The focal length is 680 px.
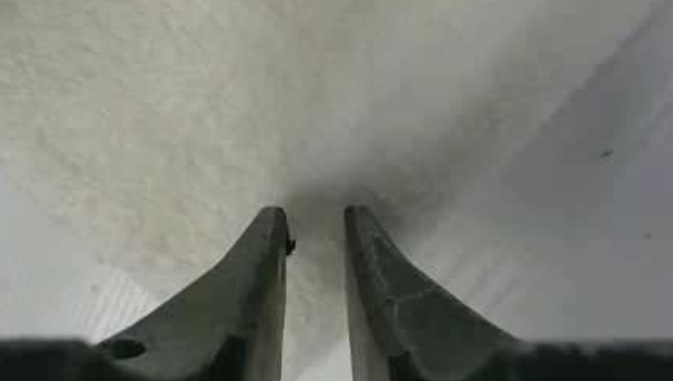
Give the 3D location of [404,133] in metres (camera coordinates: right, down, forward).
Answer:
(0.014, -0.012, 0.140)

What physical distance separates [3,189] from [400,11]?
0.127m

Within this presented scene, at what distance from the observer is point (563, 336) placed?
6.16 inches

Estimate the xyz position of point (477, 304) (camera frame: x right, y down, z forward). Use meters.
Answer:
(0.032, 0.026, 0.159)

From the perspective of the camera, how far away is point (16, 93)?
166 millimetres

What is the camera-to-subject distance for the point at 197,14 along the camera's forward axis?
5.51 inches

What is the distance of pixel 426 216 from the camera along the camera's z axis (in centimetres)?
15.1

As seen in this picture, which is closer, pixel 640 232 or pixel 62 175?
pixel 640 232

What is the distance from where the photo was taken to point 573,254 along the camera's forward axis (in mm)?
148

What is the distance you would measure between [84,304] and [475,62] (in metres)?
0.134

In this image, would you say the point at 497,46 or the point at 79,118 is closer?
the point at 497,46

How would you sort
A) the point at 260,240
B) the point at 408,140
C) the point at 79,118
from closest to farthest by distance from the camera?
the point at 260,240 < the point at 408,140 < the point at 79,118

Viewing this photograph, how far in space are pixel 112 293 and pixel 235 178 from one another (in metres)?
0.063

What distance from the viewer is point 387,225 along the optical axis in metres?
0.153

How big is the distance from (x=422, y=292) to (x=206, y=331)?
3.1 cm

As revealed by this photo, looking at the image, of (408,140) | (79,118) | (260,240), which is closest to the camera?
(260,240)

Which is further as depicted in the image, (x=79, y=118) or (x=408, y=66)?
(x=79, y=118)

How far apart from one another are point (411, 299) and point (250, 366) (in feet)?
0.075

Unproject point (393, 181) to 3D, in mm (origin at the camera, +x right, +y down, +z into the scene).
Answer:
(12, -2, 147)

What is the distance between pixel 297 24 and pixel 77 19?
0.176 ft

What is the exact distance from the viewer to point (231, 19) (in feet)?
0.453

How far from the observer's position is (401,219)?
15.2 cm

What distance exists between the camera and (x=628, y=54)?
5.04 inches
